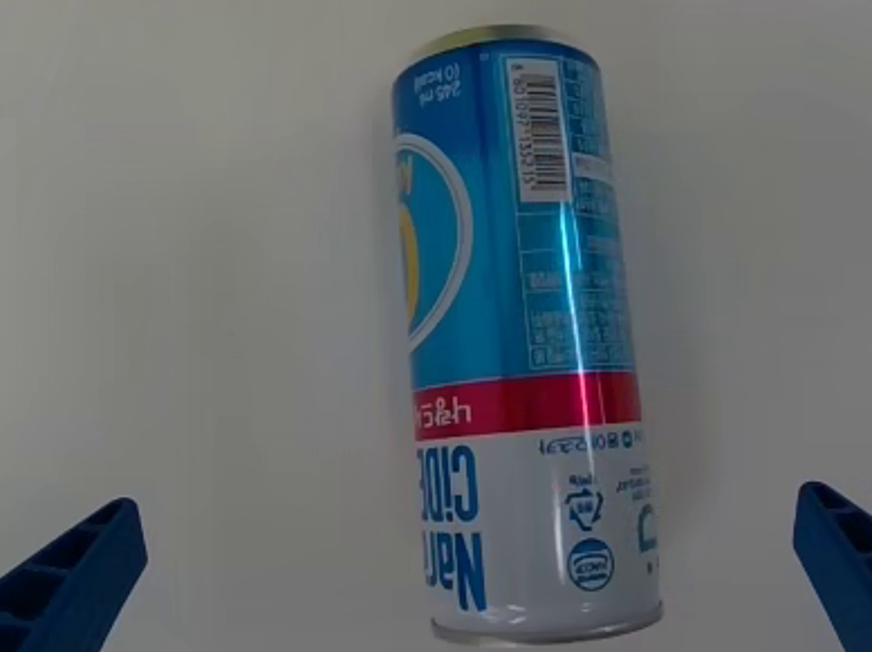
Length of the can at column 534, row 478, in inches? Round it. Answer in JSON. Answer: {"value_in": 5}
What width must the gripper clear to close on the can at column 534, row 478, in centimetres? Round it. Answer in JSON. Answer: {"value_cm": 5}
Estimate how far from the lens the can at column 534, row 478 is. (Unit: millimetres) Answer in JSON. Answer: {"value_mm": 180}
